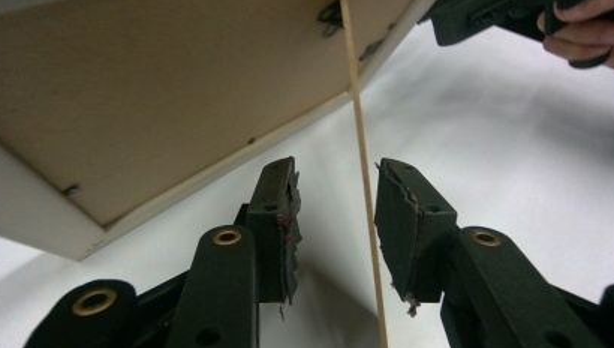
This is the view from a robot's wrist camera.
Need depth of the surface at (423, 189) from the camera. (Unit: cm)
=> About 8 centimeters.
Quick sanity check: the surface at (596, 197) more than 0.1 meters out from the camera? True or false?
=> True.
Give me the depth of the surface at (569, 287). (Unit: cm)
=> I'd estimate 21 centimeters.
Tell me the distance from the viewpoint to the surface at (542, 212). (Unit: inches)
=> 10 inches.
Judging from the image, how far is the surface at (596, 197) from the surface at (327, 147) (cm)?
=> Close to 22 centimeters.
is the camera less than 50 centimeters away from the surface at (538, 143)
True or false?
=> True.
